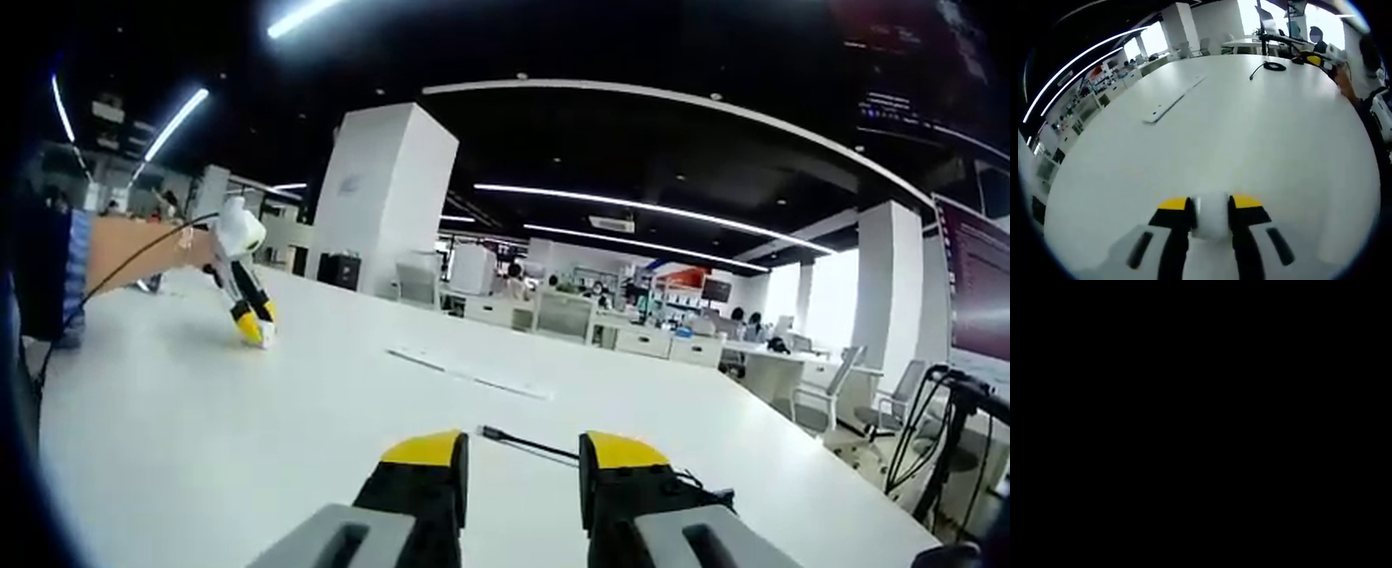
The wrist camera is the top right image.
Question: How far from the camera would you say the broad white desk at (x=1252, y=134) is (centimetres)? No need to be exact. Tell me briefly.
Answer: Close to 19 cm.

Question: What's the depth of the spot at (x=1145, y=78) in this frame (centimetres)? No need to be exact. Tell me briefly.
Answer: Close to 68 cm.

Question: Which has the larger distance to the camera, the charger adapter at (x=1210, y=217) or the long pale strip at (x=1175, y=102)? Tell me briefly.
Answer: Looks like the long pale strip.

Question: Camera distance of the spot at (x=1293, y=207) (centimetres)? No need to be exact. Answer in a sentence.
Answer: The depth is 10 cm.

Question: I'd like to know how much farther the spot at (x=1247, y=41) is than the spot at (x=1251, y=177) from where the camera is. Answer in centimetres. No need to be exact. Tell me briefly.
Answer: Looks like 166 cm.

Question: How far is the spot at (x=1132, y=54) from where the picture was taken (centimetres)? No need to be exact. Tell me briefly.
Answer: Maybe 389 cm.

